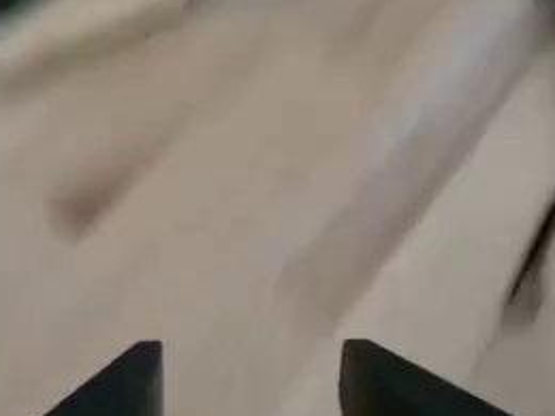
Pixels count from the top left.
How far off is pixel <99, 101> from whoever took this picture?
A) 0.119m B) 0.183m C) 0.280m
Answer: C
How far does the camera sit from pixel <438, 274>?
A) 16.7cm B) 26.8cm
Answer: B
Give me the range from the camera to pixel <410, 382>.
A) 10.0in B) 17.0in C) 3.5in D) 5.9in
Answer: C
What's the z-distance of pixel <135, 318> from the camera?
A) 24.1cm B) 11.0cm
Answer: A
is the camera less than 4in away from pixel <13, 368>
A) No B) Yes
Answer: A
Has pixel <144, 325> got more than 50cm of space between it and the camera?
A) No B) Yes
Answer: A
